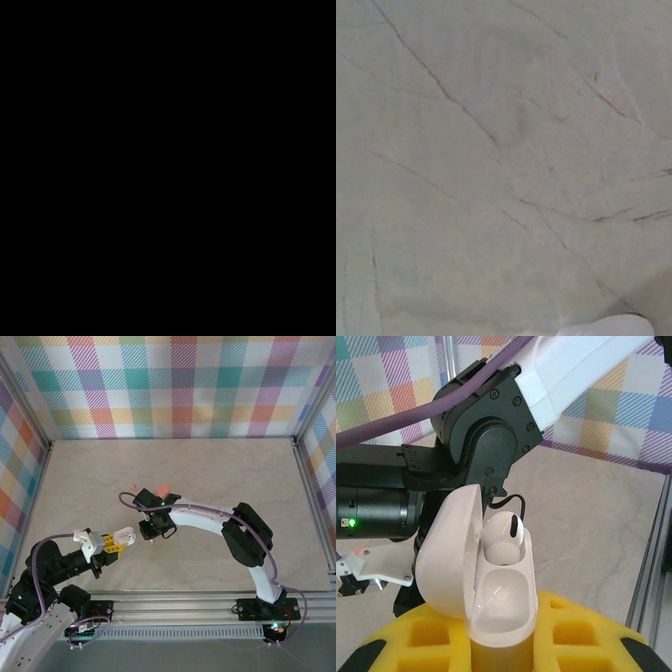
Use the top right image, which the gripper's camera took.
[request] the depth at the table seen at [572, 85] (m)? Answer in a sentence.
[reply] In camera coordinates, the table seen at [572, 85] has a depth of 0.12 meters.
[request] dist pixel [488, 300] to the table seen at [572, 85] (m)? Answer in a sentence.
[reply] Pixel [488, 300] and the table seen at [572, 85] are 0.05 meters apart.
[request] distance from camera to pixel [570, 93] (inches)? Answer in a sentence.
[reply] The estimated depth of pixel [570, 93] from the camera is 5 inches.
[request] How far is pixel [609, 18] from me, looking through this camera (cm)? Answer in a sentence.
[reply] Along the camera's viewing axis, pixel [609, 18] is 12 centimeters out.
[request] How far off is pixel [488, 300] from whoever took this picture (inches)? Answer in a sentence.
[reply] The camera sees pixel [488, 300] at a depth of 5 inches.
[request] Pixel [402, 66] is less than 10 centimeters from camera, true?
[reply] nope
